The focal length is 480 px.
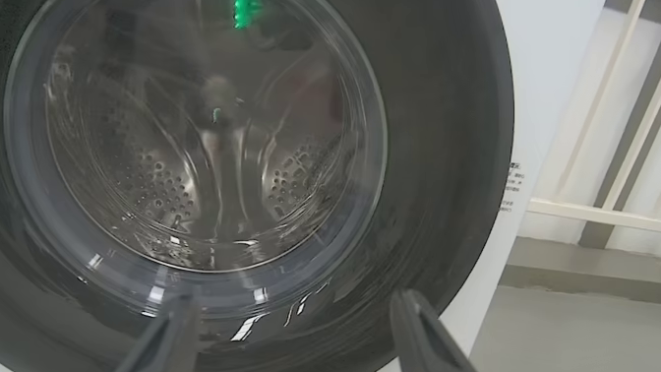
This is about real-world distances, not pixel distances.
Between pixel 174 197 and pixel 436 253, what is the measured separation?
0.236m

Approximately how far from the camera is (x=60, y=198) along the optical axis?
1.306 feet

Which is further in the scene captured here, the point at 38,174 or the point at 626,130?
the point at 626,130

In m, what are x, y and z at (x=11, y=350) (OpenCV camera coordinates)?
(-0.262, 0.135, 0.369)

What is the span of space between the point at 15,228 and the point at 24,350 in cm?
10.2

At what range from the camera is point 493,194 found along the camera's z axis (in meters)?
0.384

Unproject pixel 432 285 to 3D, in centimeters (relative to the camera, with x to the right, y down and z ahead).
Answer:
(8.7, 8.6, 40.8)

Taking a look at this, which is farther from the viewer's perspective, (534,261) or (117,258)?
(534,261)

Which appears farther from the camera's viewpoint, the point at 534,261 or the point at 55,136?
the point at 534,261

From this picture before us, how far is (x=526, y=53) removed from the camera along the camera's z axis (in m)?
0.397

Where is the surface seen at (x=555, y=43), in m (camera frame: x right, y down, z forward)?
(0.180, -0.113, 0.398)

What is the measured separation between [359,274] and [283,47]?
0.200 meters

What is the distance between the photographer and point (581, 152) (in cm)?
151.1

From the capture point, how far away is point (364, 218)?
0.426 metres

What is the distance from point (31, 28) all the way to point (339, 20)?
0.219 meters

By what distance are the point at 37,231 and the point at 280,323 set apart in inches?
8.72

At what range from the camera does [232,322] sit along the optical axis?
43.6 centimetres

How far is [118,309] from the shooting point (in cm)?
40.7

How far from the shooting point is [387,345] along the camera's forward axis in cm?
42.1

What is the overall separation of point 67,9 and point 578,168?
5.103 feet

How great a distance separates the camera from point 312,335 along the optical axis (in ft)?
1.388
